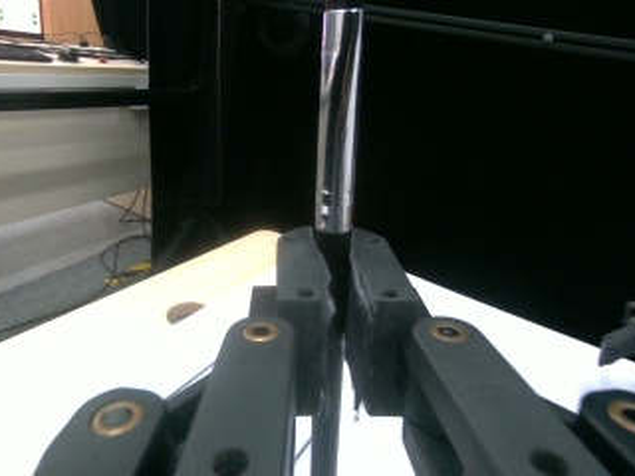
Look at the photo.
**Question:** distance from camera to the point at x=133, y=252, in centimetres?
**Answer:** 184.7 centimetres

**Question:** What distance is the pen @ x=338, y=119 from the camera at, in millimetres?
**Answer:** 86 millimetres

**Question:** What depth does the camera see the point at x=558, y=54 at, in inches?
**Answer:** 39.2 inches

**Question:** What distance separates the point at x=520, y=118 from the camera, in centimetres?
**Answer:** 106.6 centimetres

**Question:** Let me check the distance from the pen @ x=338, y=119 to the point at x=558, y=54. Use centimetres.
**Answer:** 112.2 centimetres

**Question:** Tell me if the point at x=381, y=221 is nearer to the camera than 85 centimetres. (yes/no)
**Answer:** no

